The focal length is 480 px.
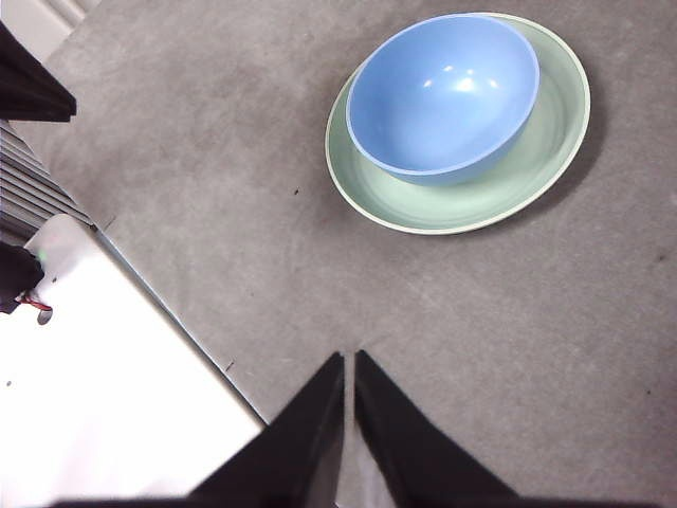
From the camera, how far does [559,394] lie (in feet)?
0.959

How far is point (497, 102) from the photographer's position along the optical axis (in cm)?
37.0

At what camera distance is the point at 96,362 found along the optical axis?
429 mm

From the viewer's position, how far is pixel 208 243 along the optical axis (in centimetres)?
43.8

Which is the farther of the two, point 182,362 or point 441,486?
point 182,362

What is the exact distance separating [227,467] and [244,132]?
1.439 ft

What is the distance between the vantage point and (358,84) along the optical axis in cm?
36.8

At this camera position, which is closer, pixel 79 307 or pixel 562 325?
pixel 562 325

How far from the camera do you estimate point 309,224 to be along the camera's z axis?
408mm

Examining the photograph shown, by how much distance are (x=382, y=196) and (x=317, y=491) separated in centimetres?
31.9

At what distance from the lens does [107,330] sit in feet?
1.440

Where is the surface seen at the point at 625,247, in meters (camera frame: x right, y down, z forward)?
(0.180, -0.004, 0.309)

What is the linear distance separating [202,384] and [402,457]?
0.340m

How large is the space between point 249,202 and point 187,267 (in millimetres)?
81

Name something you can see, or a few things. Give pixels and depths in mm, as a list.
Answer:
- plate (467, 206): 359 mm
- bowl (444, 90): 391 mm

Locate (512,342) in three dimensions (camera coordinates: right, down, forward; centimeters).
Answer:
(10.8, 5.9, 31.3)

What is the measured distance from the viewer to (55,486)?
0.395 m

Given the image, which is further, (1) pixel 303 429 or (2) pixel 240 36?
(2) pixel 240 36
